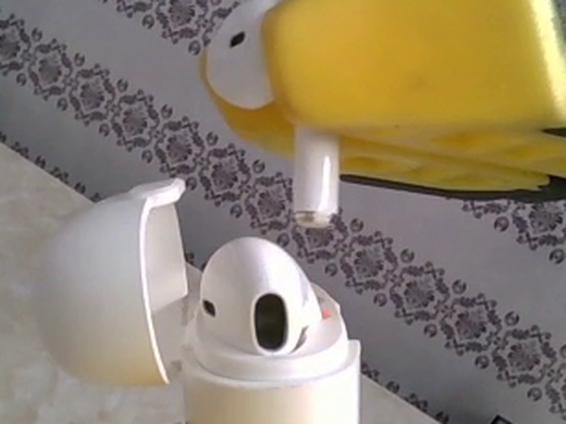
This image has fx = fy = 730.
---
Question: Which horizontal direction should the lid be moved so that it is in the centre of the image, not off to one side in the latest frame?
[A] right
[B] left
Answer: [A] right

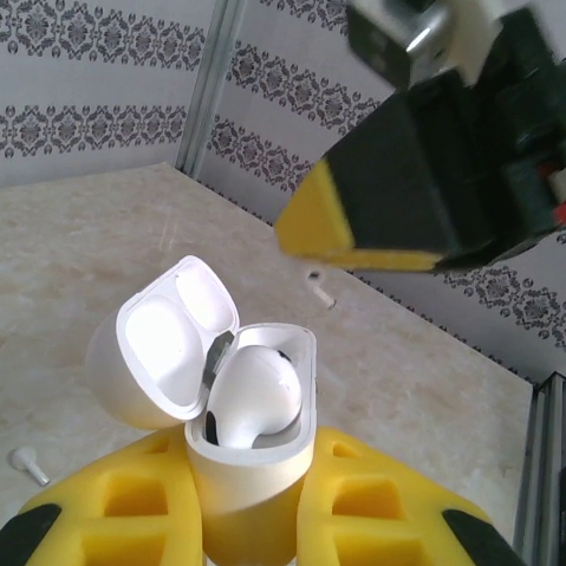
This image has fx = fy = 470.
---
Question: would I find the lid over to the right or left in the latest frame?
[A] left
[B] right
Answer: [A] left

